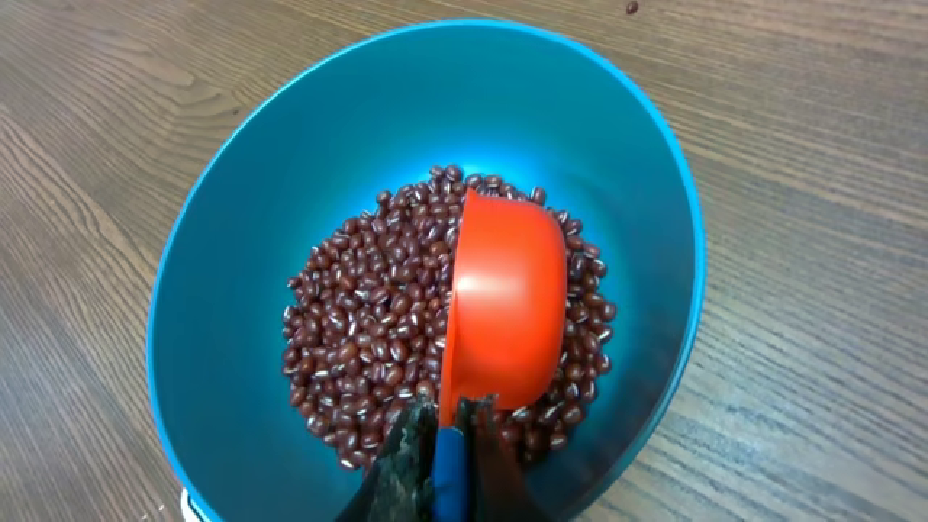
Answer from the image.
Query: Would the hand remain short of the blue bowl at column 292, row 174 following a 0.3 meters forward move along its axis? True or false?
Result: false
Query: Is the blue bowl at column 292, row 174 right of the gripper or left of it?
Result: left
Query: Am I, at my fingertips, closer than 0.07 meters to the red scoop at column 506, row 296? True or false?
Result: true
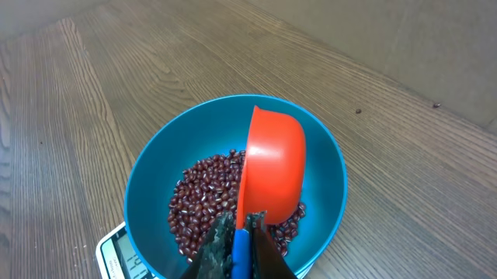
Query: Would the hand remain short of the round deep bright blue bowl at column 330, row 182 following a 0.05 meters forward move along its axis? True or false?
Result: true
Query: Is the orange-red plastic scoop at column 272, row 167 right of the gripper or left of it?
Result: right
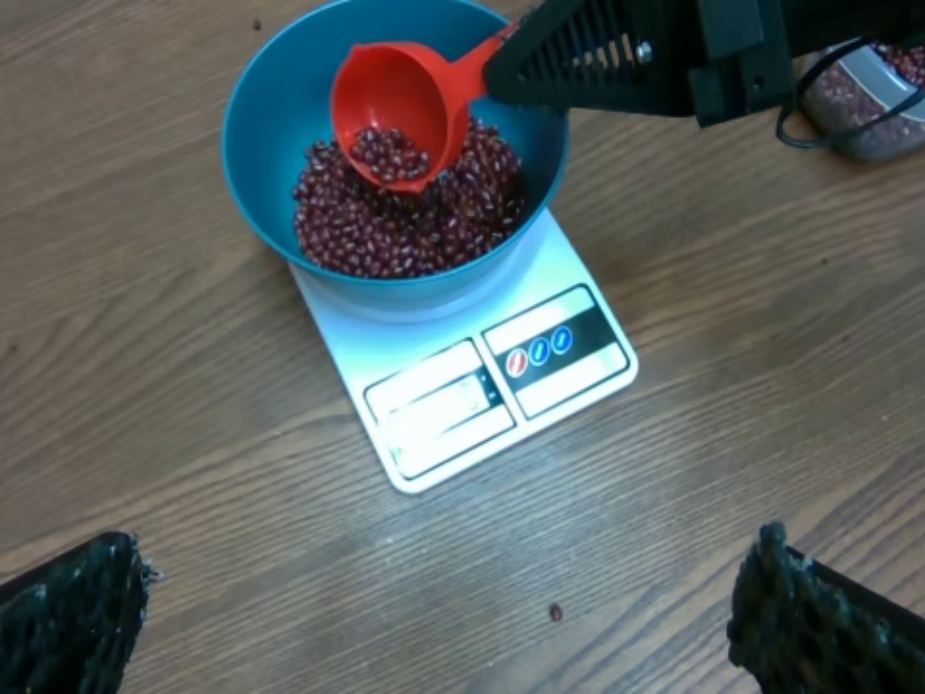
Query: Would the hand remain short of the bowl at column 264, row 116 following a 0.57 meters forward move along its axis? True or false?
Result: false
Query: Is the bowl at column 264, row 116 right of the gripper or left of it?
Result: left
